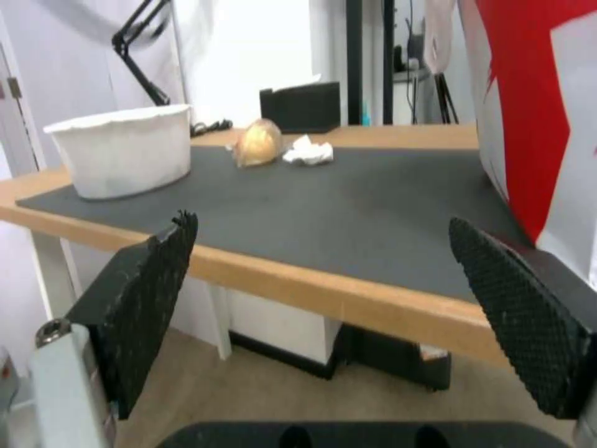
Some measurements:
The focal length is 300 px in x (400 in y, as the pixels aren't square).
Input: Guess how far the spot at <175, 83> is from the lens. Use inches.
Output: 44.6 in
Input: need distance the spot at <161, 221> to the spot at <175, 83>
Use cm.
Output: 89.2 cm
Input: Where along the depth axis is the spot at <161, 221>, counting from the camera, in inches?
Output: 15.2 in
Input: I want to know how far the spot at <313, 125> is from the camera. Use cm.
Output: 81.0 cm
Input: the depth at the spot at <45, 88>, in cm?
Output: 101.3 cm
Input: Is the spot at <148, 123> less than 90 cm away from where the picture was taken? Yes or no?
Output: yes
